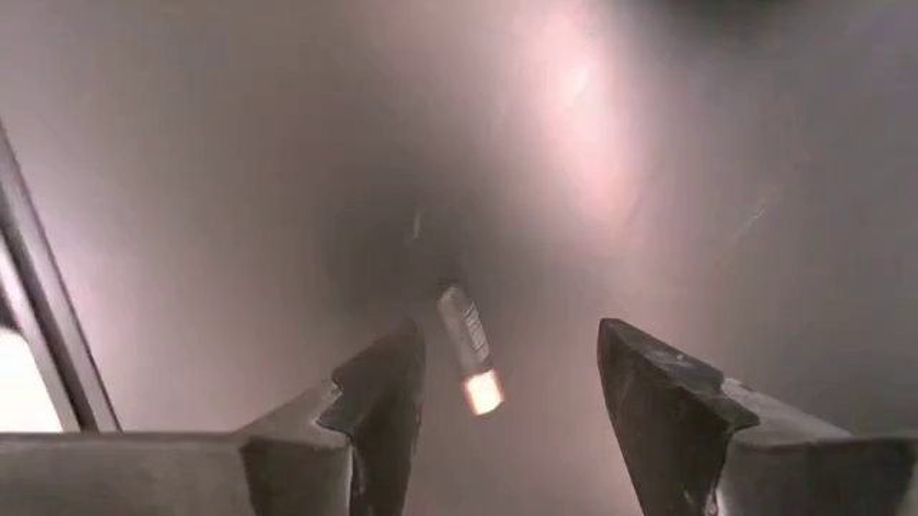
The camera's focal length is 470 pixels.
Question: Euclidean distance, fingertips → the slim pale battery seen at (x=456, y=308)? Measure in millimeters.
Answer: 57 mm

